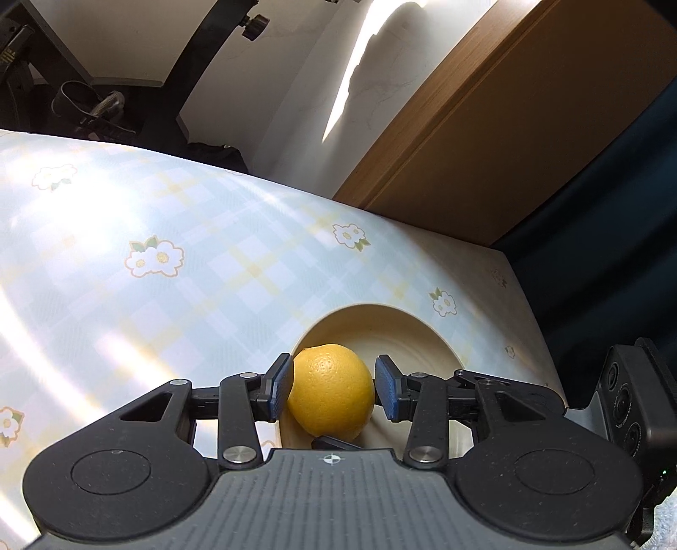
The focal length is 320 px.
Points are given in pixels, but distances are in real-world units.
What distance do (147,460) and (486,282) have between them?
0.50 m

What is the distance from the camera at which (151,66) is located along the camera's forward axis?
1.604ft

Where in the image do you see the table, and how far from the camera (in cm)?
(127, 262), 19.2 cm

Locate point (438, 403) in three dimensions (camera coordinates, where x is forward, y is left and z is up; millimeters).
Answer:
(82, -29, -33)

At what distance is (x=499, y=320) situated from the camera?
0.43 m

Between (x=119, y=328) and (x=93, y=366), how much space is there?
3.1 cm

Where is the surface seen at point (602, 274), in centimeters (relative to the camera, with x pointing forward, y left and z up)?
(43.9, -50.0, 2.5)

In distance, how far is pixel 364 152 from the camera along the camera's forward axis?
0.43 m

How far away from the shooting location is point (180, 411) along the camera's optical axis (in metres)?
0.07

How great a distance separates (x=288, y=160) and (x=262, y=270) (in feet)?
1.72

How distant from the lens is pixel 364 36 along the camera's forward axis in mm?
465

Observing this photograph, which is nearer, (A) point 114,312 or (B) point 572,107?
(A) point 114,312

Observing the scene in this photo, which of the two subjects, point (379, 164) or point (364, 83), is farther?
point (364, 83)

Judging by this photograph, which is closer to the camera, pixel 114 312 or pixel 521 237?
pixel 114 312

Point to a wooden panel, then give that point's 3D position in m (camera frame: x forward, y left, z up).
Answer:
(508, 140), at (0.347, -0.231, 0.199)

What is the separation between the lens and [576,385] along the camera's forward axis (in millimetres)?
479

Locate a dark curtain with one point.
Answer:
(614, 254)

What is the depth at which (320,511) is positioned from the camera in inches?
1.81

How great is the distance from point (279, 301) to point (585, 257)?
568mm

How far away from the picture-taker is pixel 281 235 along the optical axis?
288 mm

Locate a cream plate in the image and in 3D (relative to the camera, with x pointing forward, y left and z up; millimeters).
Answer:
[406,330], at (280, -63, -39)

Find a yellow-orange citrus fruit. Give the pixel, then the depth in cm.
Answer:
(330, 391), 16.4 cm
